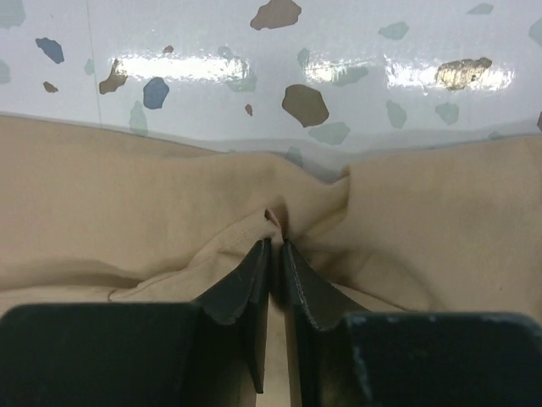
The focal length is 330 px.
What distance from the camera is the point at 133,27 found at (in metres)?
0.148

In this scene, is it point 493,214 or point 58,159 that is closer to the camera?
point 493,214

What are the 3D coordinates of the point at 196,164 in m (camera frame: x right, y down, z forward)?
(-0.038, -0.020, 0.153)

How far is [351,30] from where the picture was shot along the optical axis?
0.132m

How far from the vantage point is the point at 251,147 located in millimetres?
154

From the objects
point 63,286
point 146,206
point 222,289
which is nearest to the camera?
point 222,289

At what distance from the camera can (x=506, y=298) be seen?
0.447 ft

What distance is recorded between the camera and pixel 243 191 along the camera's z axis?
0.151 metres

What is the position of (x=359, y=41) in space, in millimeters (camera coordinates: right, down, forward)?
(33, -67, 132)

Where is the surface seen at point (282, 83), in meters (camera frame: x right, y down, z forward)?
(0.002, -0.054, 0.143)

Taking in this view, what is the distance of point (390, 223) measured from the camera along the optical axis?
0.455 ft

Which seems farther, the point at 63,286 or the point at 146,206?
the point at 63,286

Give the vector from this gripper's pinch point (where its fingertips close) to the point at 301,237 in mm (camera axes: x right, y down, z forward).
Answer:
(12, -5, 0)

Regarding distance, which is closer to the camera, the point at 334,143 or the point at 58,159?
the point at 334,143

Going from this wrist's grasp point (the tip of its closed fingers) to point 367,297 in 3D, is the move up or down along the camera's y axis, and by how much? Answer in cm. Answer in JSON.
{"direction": "down", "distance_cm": 2.2}

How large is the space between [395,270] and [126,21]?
0.162m

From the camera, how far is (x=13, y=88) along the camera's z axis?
0.556ft

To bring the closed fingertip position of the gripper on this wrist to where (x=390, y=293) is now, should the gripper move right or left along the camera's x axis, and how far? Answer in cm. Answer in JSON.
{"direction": "right", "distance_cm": 5.2}

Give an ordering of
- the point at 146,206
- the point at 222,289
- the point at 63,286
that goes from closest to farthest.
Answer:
the point at 222,289 < the point at 146,206 < the point at 63,286

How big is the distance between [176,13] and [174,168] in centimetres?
6.7

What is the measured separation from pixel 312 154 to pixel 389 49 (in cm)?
5.2

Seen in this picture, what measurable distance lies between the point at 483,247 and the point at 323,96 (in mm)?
91

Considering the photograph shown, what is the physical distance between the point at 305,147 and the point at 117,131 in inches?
3.72

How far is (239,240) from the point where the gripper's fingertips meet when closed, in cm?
1.7

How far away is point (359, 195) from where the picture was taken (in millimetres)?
139

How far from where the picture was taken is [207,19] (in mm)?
141

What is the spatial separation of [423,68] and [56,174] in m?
0.183
